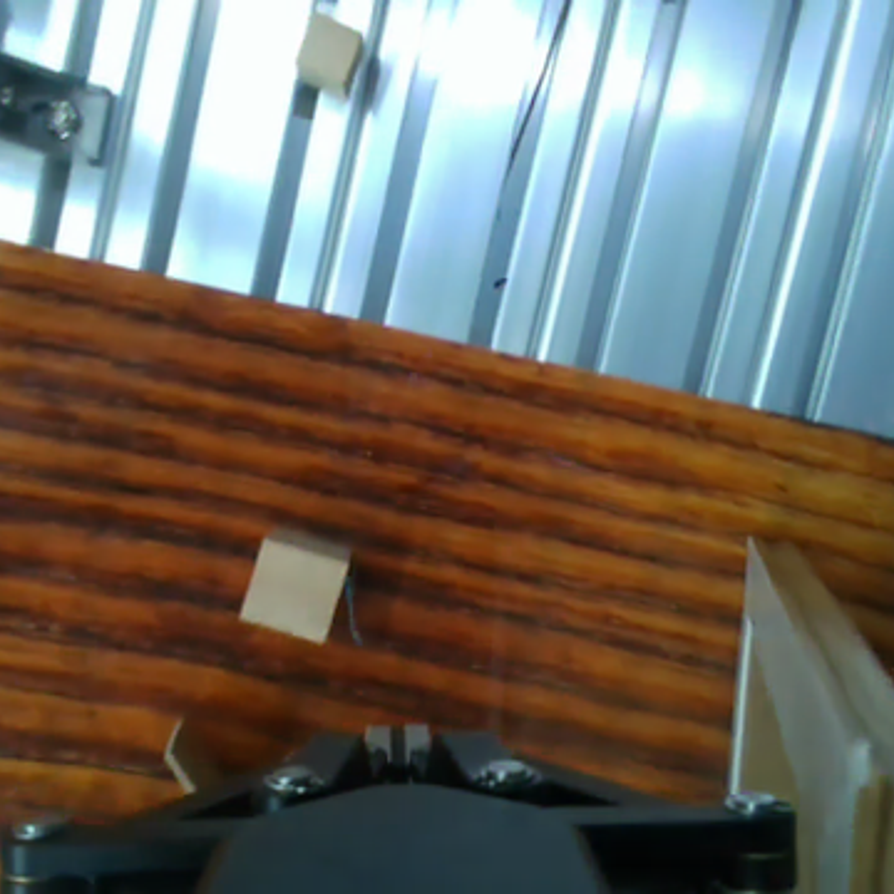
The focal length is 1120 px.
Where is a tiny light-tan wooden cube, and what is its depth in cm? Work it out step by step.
Location: (299, 574)
Opposite edges: (281, 632), (311, 538)
Apparent span = √((311 − 281)² + (632 − 538)²) = 99 px
Real span ≈ 3.4 cm
Depth = focal length × real span / apparent span = 1120 × 3.4 / 99 = 38.5 cm
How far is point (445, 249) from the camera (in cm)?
40.5
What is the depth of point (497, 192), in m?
0.41
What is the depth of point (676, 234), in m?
0.41
